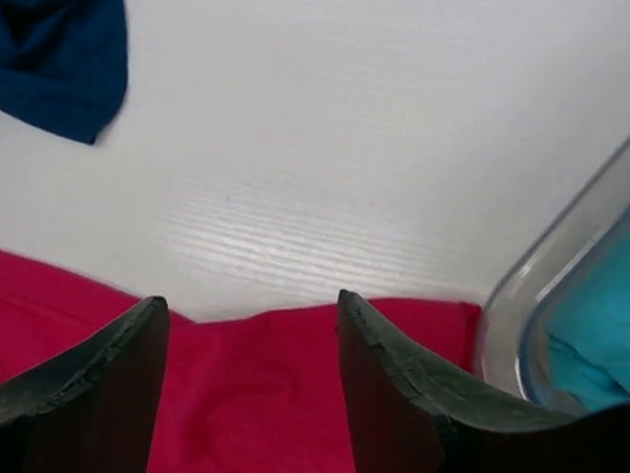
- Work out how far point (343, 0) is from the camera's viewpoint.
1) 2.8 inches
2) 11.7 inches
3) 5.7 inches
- 2
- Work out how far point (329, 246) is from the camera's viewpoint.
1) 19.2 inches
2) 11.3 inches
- 2
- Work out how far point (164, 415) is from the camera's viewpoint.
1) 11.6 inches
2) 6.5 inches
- 1
